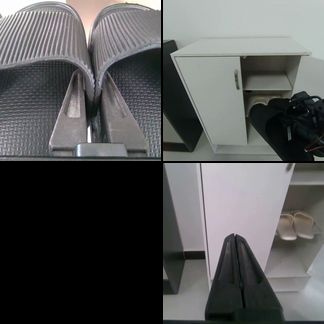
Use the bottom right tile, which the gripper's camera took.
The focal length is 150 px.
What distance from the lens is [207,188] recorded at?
39.0 cm

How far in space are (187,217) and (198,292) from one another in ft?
1.29

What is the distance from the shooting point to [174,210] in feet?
2.19

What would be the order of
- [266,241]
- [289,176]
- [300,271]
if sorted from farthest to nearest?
1. [300,271]
2. [266,241]
3. [289,176]

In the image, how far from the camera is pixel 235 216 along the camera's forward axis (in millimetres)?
459

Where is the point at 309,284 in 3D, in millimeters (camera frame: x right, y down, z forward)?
(353, 225, 864)

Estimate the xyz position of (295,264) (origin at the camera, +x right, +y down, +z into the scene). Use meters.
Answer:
(0.256, 0.105, 0.784)

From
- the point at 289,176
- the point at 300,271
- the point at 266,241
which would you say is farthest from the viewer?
the point at 300,271

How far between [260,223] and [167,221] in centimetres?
38.5

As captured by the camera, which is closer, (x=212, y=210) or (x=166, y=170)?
(x=212, y=210)

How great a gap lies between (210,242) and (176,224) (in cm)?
31.5

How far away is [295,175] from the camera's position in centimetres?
54.7

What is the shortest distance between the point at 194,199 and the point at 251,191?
0.36 meters

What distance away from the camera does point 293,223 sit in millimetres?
665

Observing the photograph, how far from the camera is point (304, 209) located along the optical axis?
2.536ft

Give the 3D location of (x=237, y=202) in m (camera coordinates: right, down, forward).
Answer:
(-0.021, -0.118, 0.431)

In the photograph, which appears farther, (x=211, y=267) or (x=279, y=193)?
(x=211, y=267)

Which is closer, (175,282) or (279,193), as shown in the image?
(279,193)

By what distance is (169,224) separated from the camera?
60.9cm

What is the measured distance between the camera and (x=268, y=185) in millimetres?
413

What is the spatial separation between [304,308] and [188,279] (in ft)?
2.03

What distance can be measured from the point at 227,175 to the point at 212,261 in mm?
325

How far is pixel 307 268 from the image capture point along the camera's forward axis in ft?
2.38
